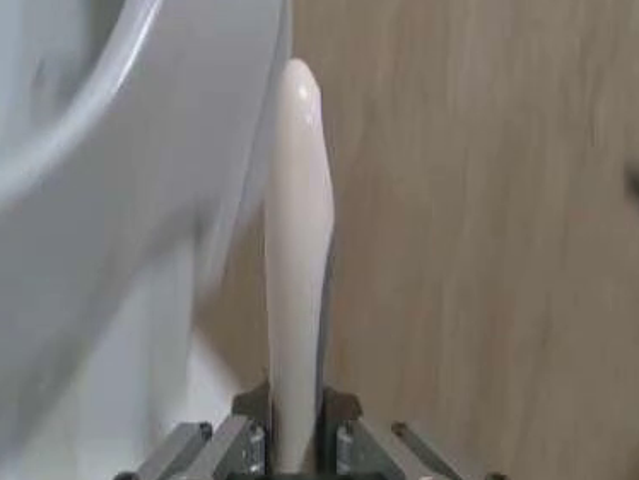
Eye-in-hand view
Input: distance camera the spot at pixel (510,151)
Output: 518 mm.
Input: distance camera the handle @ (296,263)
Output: 176 mm.
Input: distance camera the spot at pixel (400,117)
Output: 543 mm.
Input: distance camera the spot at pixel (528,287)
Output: 534 mm.
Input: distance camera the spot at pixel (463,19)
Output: 510 mm.
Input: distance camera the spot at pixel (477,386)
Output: 566 mm.
